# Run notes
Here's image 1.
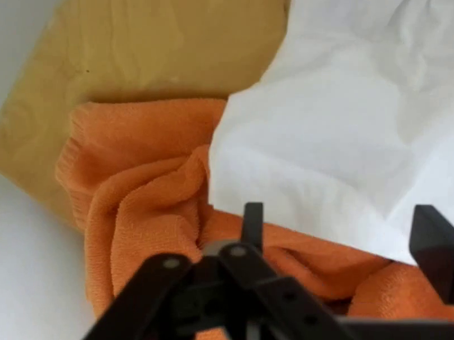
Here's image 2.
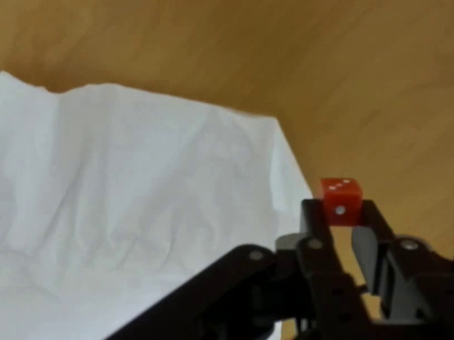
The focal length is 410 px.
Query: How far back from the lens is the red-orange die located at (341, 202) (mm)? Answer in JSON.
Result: {"result_mm": 155}
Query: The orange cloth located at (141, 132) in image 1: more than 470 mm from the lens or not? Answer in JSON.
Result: {"result": false}
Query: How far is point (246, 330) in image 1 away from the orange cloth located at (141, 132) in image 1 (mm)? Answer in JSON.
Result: {"result_mm": 193}
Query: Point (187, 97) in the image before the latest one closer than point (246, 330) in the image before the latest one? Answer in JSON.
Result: {"result": false}
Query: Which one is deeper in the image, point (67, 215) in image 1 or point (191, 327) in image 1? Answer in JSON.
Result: {"result": "point (67, 215) in image 1"}
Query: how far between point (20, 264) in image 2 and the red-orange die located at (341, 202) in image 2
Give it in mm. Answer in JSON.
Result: {"result_mm": 177}
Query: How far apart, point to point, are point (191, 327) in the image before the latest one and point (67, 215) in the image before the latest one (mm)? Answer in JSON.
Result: {"result_mm": 316}
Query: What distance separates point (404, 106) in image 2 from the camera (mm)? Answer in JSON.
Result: {"result_mm": 202}
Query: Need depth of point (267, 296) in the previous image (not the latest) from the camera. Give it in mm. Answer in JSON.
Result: {"result_mm": 93}
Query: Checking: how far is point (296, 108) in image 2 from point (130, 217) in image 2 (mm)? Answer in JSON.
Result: {"result_mm": 104}
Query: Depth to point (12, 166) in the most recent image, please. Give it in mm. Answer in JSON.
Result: {"result_mm": 211}
